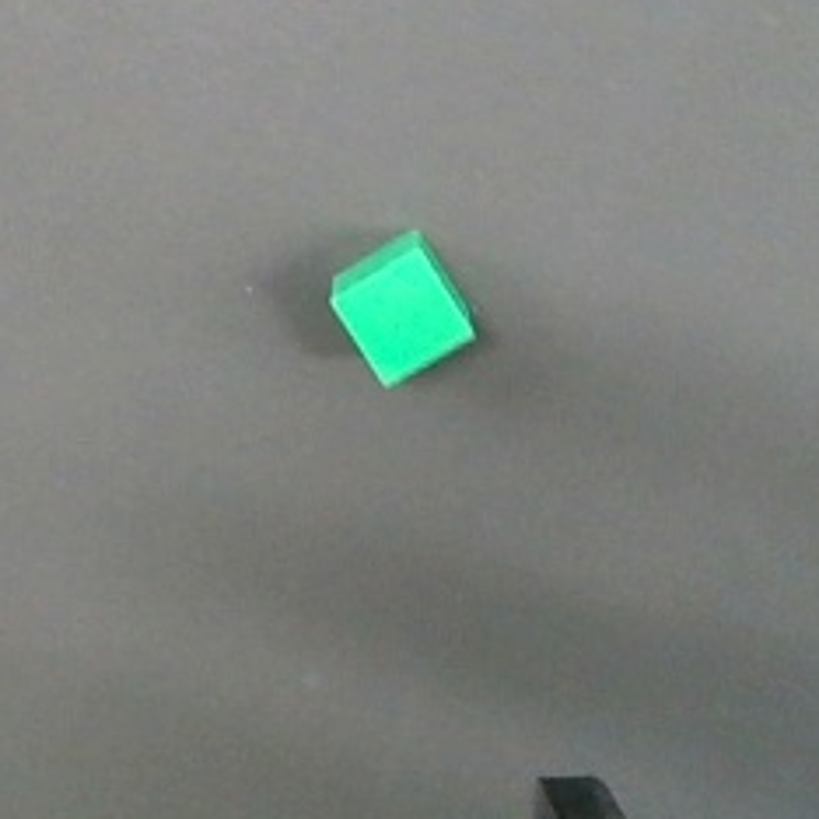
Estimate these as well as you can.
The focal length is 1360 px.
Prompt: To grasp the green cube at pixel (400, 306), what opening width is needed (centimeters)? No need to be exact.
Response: 4

